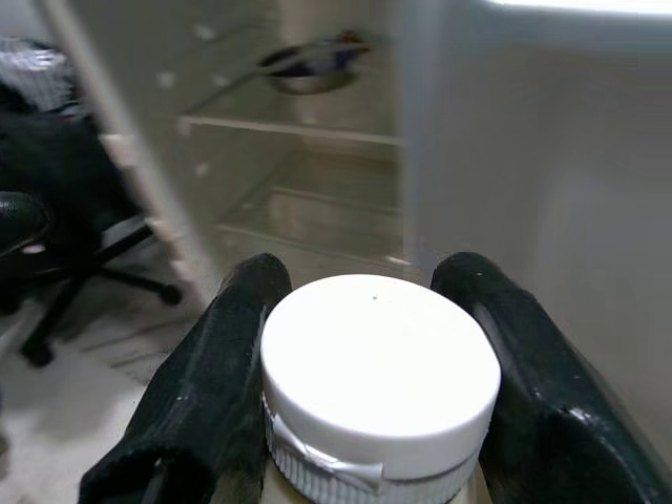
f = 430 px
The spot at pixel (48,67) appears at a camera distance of 0.97 m.
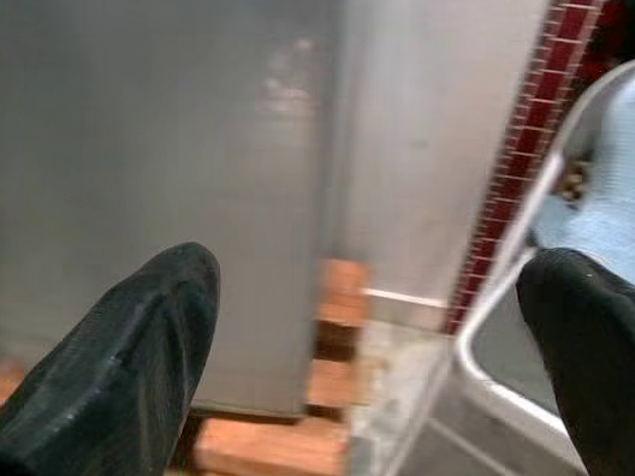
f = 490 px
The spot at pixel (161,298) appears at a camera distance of 0.07 m.
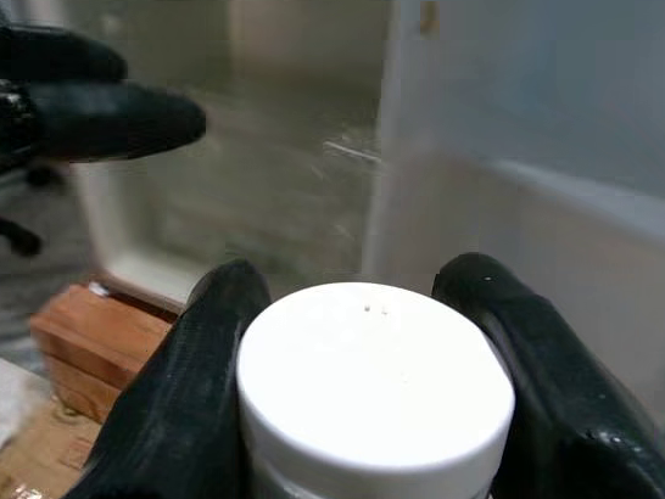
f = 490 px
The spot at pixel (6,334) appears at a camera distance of 0.88 m.
